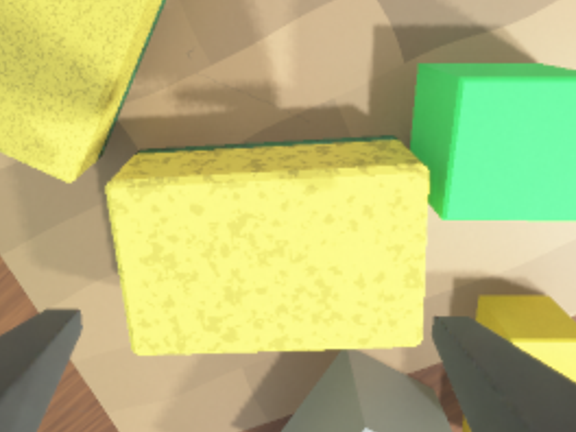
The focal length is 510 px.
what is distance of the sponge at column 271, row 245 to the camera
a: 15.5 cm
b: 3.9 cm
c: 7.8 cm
a: 15.5 cm

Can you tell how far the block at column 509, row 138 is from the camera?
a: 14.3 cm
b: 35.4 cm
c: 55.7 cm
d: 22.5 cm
a: 14.3 cm

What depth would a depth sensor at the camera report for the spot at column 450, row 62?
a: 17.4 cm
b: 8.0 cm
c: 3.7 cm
a: 17.4 cm

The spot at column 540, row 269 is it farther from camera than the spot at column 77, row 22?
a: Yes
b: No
a: Yes

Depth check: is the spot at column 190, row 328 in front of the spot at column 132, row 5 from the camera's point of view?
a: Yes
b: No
b: No

